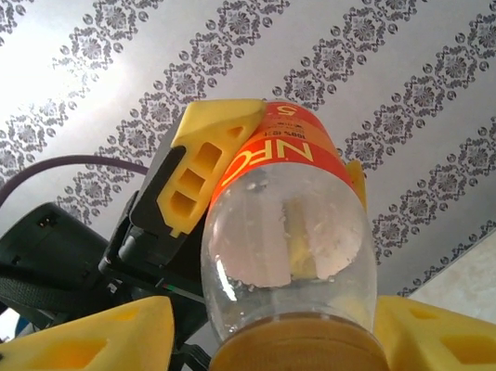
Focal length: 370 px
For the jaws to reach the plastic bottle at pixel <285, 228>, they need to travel zero centimetres to the right, two centimetres up and one centimetre forward.
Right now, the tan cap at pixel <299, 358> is three centimetres from the gripper tips.
